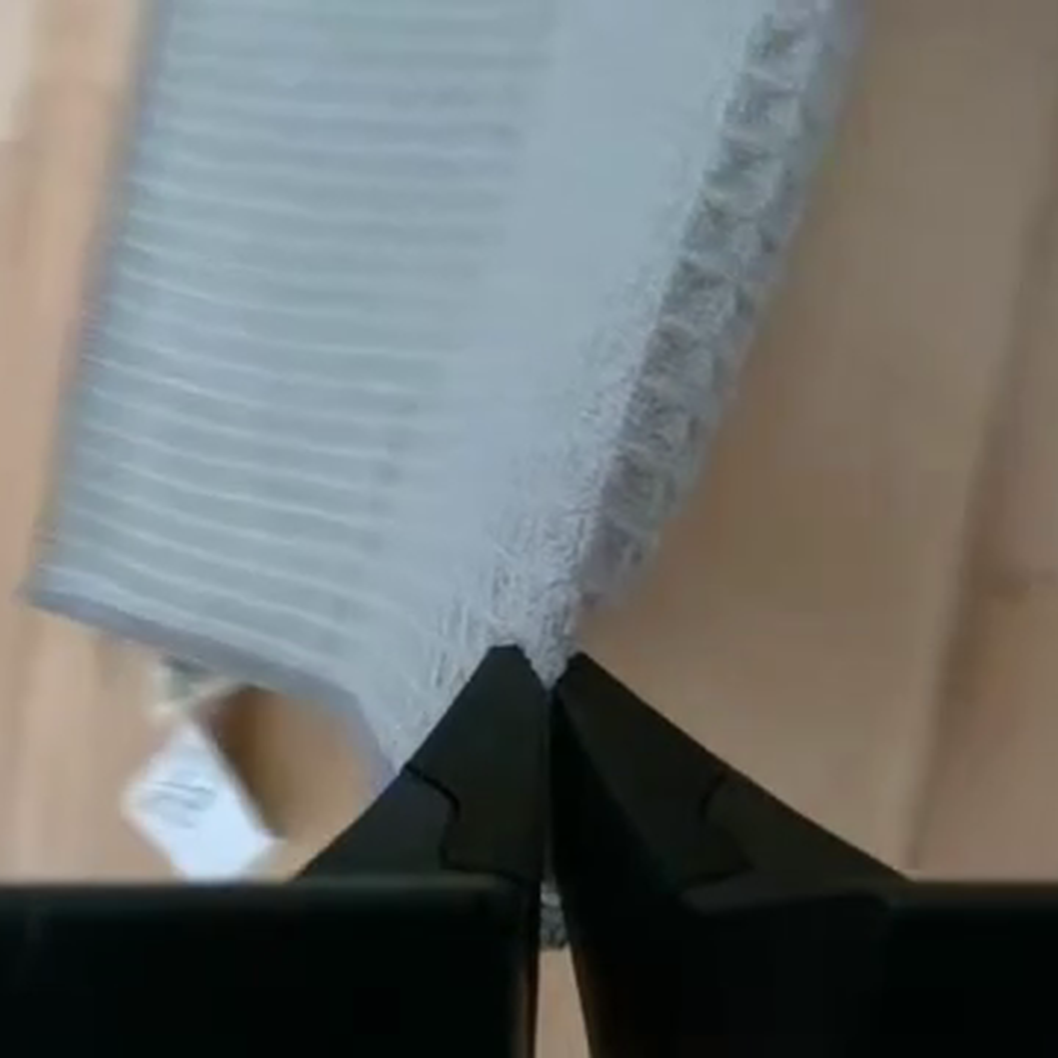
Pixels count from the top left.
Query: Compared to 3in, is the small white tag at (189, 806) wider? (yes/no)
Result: No.
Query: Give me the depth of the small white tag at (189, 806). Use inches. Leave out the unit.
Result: 8.9
